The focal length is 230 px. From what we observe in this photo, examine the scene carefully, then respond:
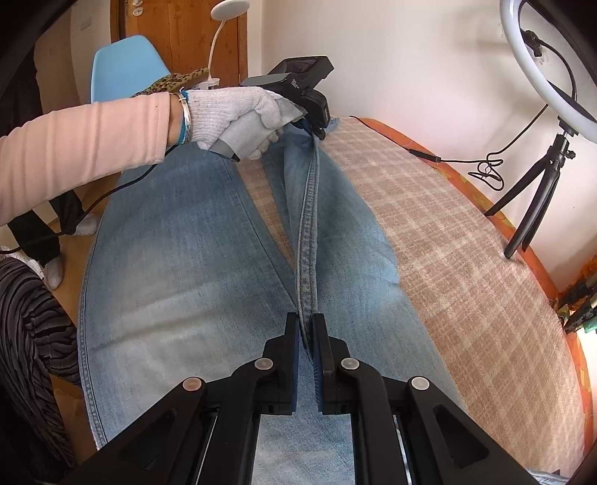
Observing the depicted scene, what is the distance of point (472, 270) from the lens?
209 millimetres

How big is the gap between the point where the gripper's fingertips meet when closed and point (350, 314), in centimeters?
4.2

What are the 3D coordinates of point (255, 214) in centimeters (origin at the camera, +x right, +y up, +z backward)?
(-4.8, 4.7, -24.2)

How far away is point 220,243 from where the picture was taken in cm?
21.5

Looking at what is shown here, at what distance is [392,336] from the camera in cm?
14.3

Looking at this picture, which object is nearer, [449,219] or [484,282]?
[484,282]

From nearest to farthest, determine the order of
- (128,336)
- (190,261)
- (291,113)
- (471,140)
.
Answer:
(128,336), (190,261), (291,113), (471,140)

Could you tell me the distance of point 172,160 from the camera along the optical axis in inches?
13.08

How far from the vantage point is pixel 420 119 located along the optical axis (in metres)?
0.40

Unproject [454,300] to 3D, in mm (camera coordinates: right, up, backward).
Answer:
(152, -43, -186)

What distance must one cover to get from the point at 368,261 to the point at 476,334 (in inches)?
5.43

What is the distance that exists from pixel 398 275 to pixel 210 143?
264 mm

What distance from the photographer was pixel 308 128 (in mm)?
309

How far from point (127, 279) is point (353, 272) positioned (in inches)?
8.43

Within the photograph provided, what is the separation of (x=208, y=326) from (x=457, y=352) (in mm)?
215

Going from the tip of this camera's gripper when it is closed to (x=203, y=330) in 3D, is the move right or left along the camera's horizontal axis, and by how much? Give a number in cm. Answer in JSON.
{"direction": "left", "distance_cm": 7.6}

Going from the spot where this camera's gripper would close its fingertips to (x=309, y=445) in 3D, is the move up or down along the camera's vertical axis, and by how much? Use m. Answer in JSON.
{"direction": "down", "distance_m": 0.091}

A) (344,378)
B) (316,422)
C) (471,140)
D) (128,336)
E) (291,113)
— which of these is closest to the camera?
(344,378)

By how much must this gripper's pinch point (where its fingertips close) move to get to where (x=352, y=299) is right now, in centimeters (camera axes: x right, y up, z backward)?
(3.7, 0.7, -3.0)

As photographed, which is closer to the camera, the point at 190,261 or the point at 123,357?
the point at 123,357

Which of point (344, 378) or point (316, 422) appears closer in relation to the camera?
point (344, 378)

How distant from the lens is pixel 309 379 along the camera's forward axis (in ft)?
0.46

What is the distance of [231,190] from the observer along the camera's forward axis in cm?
26.7

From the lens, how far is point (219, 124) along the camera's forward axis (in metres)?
0.23

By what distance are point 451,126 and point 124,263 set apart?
586 millimetres

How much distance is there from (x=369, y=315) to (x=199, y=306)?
0.436ft

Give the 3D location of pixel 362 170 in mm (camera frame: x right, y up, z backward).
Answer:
(94, 130, -316)
